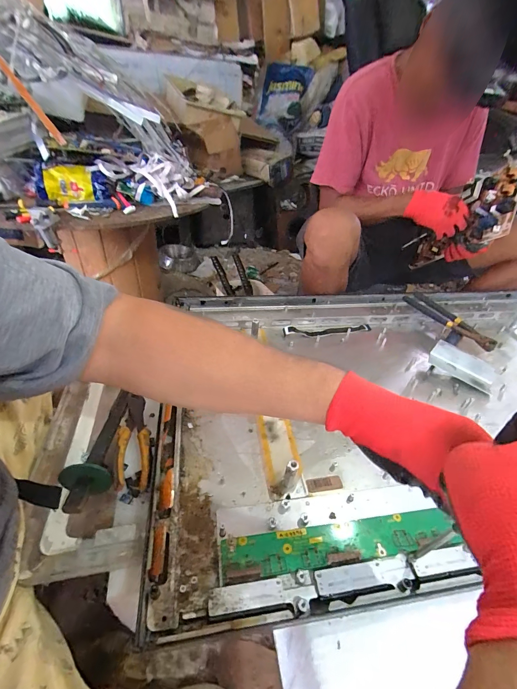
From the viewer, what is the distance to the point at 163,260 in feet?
4.741

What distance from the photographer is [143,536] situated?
15.01 inches

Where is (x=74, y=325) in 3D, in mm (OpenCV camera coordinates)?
(-144, -15, 239)

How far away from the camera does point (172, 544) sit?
0.354 m

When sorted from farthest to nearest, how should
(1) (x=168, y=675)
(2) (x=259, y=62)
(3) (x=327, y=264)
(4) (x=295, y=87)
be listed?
(4) (x=295, y=87)
(2) (x=259, y=62)
(3) (x=327, y=264)
(1) (x=168, y=675)

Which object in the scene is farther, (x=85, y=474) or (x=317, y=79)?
(x=317, y=79)

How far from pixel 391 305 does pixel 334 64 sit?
70.63 inches

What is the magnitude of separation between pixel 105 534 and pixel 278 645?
0.367 m

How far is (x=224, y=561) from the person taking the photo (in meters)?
0.343

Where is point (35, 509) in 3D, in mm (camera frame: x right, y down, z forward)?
(-301, 222, 413)

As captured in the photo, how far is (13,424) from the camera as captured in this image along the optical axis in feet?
1.390

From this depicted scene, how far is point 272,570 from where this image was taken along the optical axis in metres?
0.338

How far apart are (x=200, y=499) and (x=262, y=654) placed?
0.353m

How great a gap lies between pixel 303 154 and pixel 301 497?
2086 millimetres

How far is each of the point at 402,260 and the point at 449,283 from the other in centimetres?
19.4

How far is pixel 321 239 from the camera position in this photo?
679 millimetres

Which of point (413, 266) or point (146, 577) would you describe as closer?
point (146, 577)

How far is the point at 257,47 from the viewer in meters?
1.596

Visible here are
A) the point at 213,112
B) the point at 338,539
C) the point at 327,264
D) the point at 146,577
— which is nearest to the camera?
the point at 146,577

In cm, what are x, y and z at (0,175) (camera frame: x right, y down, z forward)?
(-58.4, -38.2, 69.3)

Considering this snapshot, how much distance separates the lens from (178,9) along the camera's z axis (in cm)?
149.1

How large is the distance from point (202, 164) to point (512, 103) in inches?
65.63

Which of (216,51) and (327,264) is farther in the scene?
(216,51)
